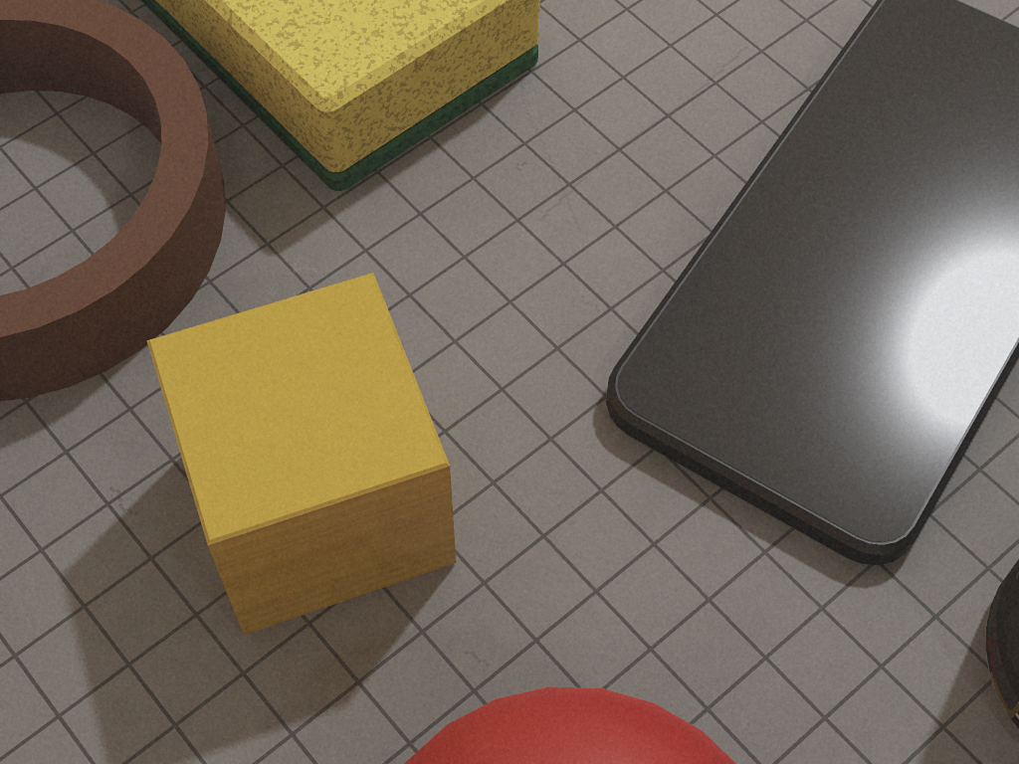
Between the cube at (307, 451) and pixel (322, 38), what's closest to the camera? Going with the cube at (307, 451).
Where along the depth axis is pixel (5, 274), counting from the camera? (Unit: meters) About 0.340 meters from the camera.
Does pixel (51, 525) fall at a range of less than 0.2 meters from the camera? No.
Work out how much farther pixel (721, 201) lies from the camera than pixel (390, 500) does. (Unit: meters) 0.080 meters.
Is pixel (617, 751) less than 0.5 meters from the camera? Yes.
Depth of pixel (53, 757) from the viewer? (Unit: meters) Depth: 0.286 meters.
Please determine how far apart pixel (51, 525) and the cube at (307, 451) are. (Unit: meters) Just about 0.072 meters.
